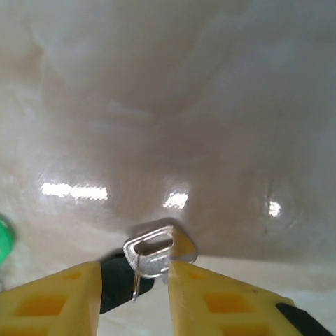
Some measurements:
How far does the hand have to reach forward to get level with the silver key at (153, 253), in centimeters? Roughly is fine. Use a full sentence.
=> Along where the gripper points, the separation between its tips and the silver key at (153, 253) is 1 cm.
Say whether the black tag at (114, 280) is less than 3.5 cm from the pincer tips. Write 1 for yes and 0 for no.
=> 1
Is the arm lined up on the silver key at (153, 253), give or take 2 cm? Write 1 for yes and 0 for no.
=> 1
